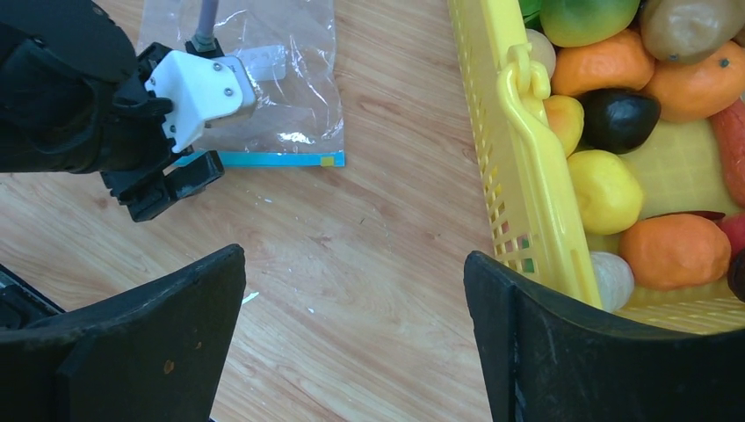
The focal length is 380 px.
gripper advance to level with the red fruit seen at (733,223): 10.4 centimetres
the green fruit seen at (581,22) along-axis offset from the fingertips: 23.9 centimetres
the red fruit seen at (733,223) lateral displacement from the gripper axis: right 30.1 centimetres
required lateral move for the green fruit seen at (581,22): right
